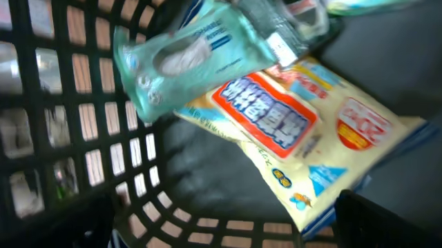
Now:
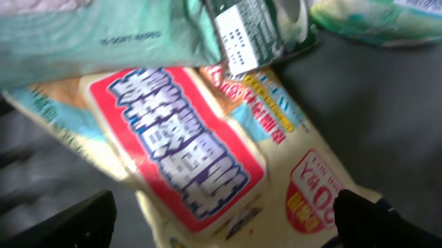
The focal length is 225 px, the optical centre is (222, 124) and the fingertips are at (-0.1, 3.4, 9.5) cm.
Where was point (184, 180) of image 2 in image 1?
[271, 129]
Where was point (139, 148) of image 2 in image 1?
[244, 119]
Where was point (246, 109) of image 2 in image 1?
[298, 84]
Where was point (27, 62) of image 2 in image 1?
[188, 90]
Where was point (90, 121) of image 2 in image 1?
[217, 112]
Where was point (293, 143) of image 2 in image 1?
[334, 96]
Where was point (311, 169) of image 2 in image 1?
[352, 109]
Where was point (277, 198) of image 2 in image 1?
[331, 130]
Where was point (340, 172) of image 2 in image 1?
[378, 108]
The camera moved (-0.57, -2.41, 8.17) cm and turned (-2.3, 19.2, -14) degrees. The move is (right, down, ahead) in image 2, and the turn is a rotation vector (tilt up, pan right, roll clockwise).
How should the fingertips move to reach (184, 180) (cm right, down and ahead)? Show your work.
Match in image 1: (271, 129)
Lens distortion: small
With the camera's turn undone = (271, 129) rotated by (2.3, -19.2, 14) degrees = (194, 122)
Disparity in y = 122 - 180 = -58 px
Pixels from centre = 122 - 124 = -2 px
Depth = (focal length * move down - pixels from centre * move ahead) / disparity = (225 * (-2.41) - (-2) * 8.17) / (-58) = (-542.25 - (-16.34)) / (-58) = -525.91 / (-58) = 9.1 cm
Right of the camera = (x - centre x) * depth / focal length = (184 - 222) * 9.1 / 225 = -1.5 cm
Down from the camera = (y - centre y) * depth / focal length = (180 - 124) * 9.1 / 225 = 2.3 cm
Offset = (right, down, depth) - fingertips = (-1.5, 2.3, 9.1) - (-0.1, 3.4, 9.5) = (-1.4, -1.1, -0.4) cm
Is that point where the fingertips would close? maybe
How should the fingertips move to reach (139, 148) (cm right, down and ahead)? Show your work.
Match in image 1: (244, 119)
Lens distortion: small
With the camera's turn undone = (244, 119) rotated by (2.3, -19.2, 14) degrees = (170, 106)
Disparity in y = 106 - 148 = -42 px
Pixels from centre = 106 - 124 = -18 px
Depth = (focal length * move down - pixels from centre * move ahead) / disparity = (225 * (-2.41) - (-18) * 8.17) / (-42) = (-542.25 - (-147.06)) / (-42) = -395.19 / (-42) = 9.4 cm
Right of the camera = (x - centre x) * depth / focal length = (139 - 222) * 9.4 / 225 = -3.5 cm
Down from the camera = (y - centre y) * depth / focal length = (148 - 124) * 9.4 / 225 = 1.0 cm
Offset = (right, down, depth) - fingertips = (-3.5, 1.0, 9.4) - (-0.1, 3.4, 9.5) = (-3.4, -2.4, -0.1) cm
Is that point where the fingertips would close? no
